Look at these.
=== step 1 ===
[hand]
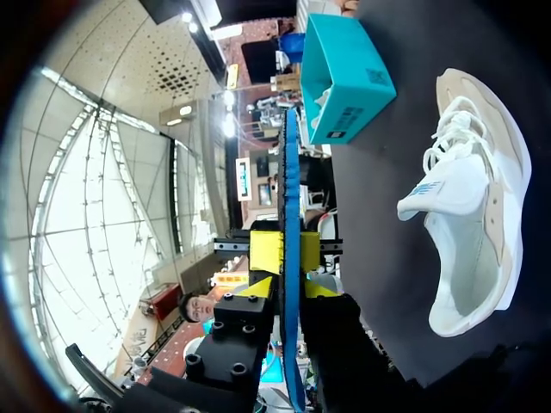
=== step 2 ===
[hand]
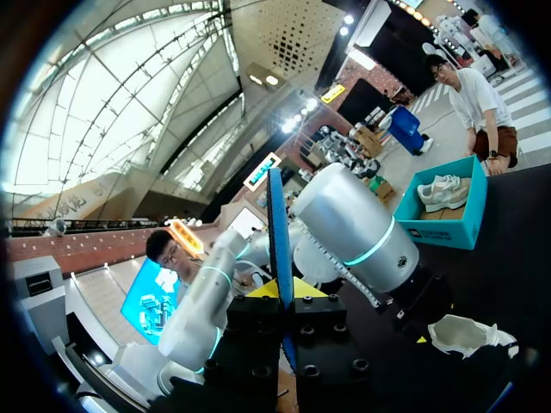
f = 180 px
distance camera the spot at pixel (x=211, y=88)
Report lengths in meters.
4.43 m.
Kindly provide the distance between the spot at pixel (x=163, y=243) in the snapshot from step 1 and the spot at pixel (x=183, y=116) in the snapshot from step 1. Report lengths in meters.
4.45 m.
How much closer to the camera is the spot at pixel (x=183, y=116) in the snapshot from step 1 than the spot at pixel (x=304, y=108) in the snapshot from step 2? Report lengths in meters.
1.12 m.
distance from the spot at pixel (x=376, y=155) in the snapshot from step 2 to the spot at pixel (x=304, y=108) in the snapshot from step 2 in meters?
3.36 m.
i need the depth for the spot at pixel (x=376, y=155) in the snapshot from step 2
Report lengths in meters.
4.74 m.
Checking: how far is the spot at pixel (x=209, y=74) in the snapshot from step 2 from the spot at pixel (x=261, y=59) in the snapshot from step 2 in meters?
2.26 m.
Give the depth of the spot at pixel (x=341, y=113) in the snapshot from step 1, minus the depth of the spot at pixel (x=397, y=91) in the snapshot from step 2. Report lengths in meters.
-4.41 m.
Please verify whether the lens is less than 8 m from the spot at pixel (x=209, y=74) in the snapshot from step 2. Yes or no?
Yes.
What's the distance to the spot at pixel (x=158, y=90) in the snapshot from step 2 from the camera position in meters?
2.87 m.
